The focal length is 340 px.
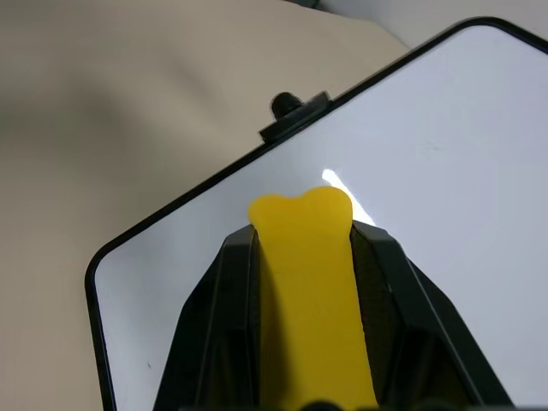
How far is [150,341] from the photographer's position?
0.12 m

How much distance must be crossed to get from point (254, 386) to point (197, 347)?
0.01 m

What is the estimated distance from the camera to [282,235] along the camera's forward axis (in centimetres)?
9.4

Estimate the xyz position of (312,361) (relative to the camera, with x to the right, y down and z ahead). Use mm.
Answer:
(10, 38, 82)

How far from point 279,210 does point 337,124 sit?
59mm

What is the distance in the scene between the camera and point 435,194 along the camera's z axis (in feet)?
0.38

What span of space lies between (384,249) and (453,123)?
70 mm

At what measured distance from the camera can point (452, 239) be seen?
10.7 cm

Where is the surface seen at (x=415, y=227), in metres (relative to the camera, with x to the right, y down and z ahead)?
(0.048, 0.007, 0.112)

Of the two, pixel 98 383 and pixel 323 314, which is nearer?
pixel 323 314

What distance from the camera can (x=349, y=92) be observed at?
143mm

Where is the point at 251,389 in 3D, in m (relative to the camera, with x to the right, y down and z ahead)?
(-0.004, 0.035, 0.065)

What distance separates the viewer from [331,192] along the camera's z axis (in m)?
0.10

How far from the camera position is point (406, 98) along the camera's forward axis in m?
0.13

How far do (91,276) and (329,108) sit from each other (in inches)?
4.74

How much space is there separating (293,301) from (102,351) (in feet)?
0.27

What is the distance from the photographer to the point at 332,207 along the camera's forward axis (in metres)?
0.10

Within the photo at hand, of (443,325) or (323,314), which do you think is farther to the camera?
(323,314)

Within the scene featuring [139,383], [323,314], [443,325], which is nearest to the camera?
[443,325]

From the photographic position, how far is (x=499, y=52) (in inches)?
5.03

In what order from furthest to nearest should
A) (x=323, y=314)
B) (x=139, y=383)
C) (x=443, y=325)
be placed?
1. (x=139, y=383)
2. (x=323, y=314)
3. (x=443, y=325)

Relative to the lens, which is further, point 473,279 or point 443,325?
point 473,279

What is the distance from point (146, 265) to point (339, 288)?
83mm
